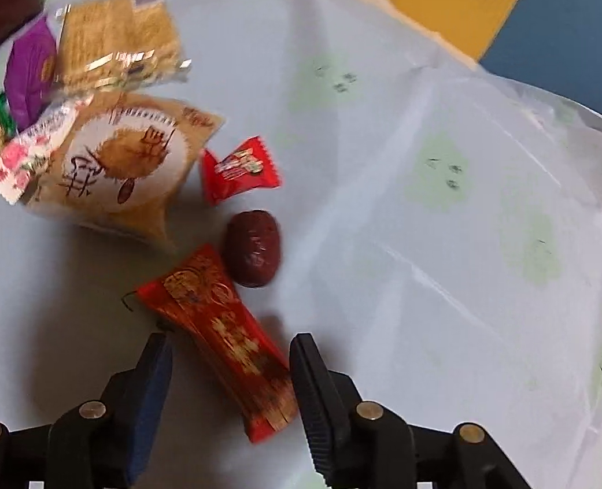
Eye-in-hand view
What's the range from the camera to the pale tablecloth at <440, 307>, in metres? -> 0.175
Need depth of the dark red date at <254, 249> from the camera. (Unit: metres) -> 0.143
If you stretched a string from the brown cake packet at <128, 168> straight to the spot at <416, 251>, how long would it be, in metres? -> 0.147
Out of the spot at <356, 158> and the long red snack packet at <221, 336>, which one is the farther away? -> spot at <356, 158>
